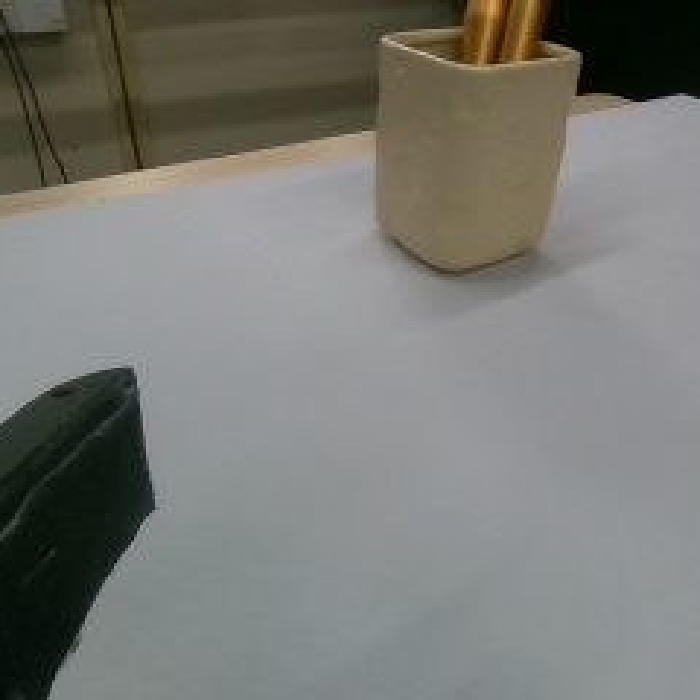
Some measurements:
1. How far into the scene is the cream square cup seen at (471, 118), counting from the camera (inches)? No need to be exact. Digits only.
11
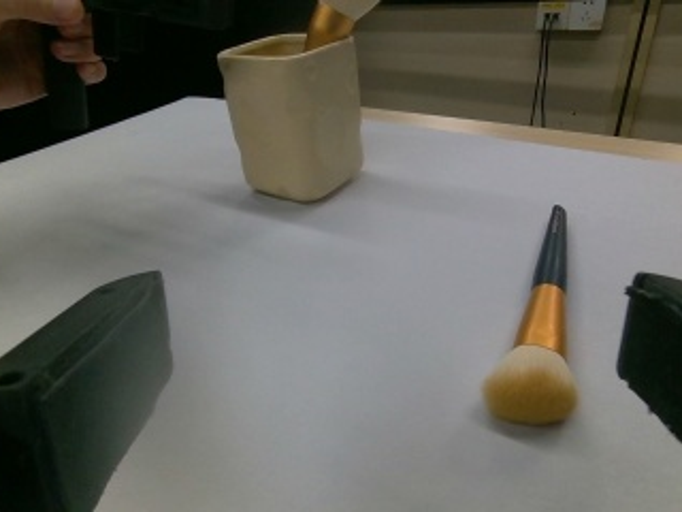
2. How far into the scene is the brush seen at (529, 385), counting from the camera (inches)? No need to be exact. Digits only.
7
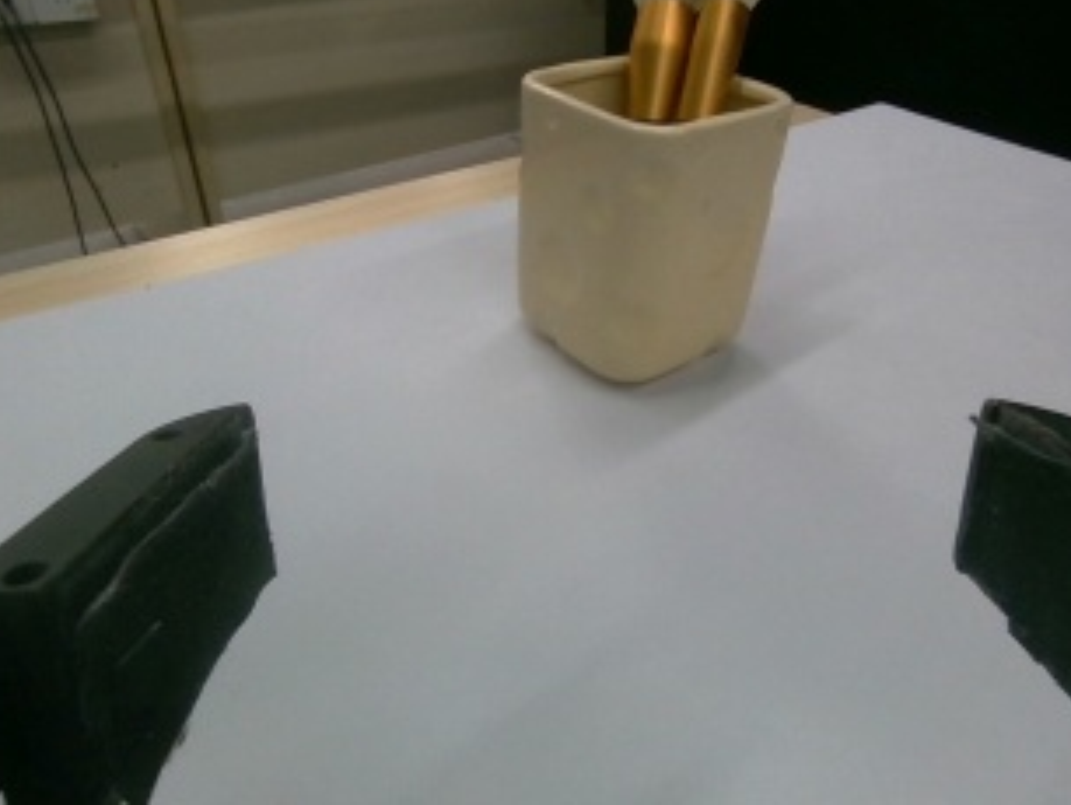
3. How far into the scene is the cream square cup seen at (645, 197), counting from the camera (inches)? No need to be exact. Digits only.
10
